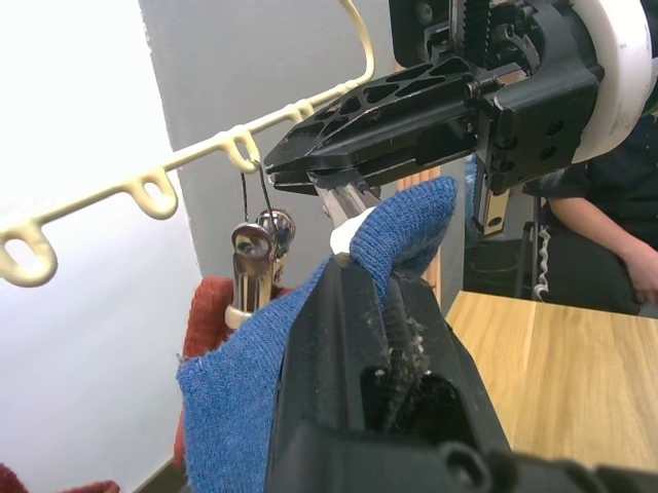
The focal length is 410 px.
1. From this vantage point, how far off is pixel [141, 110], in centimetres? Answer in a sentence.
The z-distance from the camera to pixel [141, 110] is 84.4 cm.
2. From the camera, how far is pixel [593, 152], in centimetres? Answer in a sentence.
Pixel [593, 152] sits 12.6 cm from the camera.
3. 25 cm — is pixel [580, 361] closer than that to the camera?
No.
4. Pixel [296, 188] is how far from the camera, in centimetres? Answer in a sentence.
Pixel [296, 188] appears at a camera distance of 14.2 cm.
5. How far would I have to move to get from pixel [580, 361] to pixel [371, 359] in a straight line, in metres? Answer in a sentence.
distance from pixel [580, 361] to pixel [371, 359] is roughly 0.455 m
